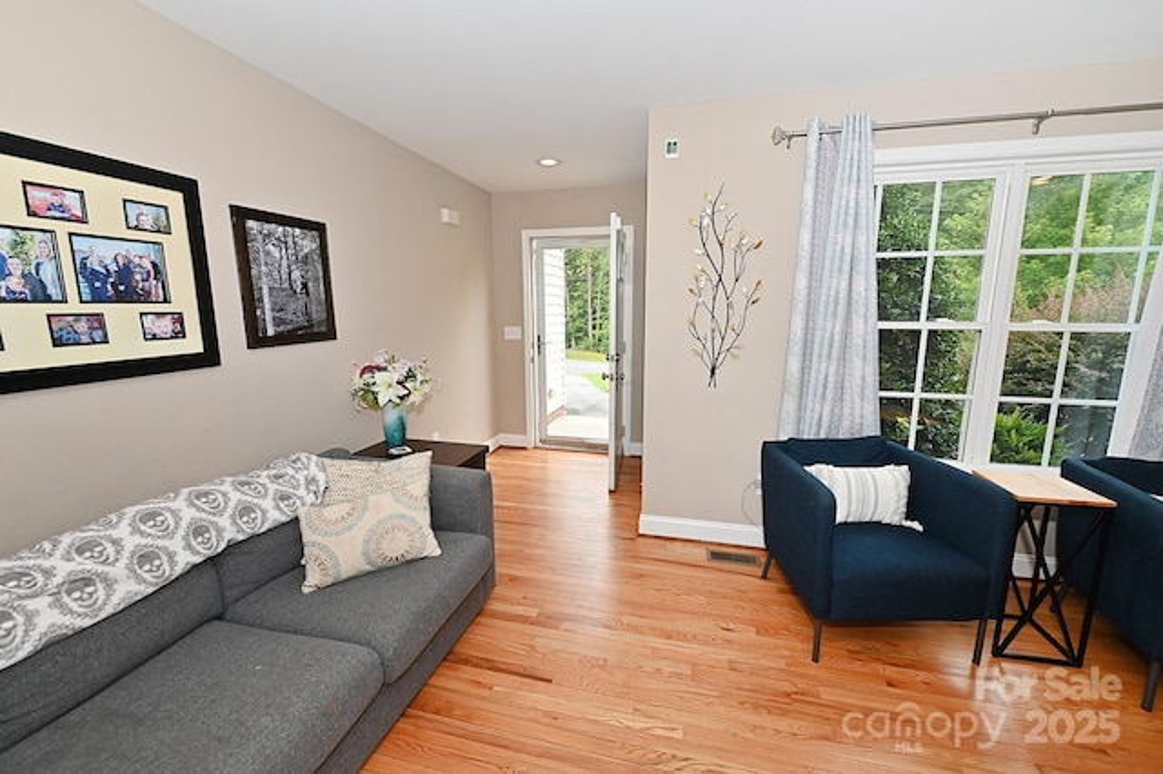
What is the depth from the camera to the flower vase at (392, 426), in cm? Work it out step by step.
Edge pixels: (392, 404), (397, 447)
True size across the line of sight ≈ 23.9 cm
Apparent size = √((397 - 392)² + (447 - 404)²) = 43 px
Focal length ≈ 460 px
Depth = focal length × true size / apparent size = 460 × 23.9 / 43 = 255.7 cm
